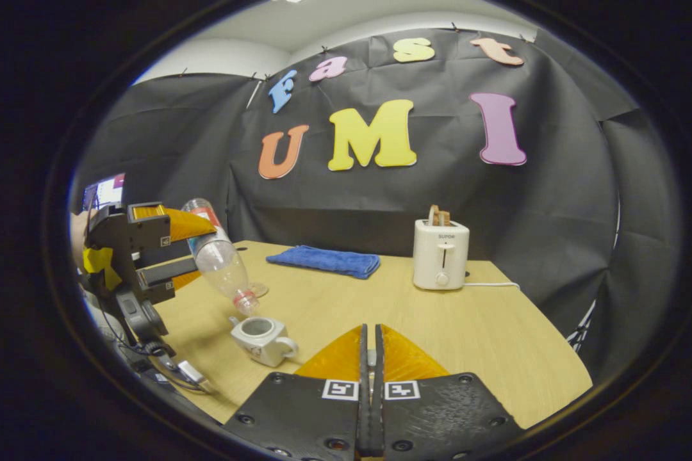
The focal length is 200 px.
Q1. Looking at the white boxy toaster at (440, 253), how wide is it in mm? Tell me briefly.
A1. Approximately 127 mm.

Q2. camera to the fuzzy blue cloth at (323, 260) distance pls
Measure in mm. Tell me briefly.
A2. About 616 mm from the camera.

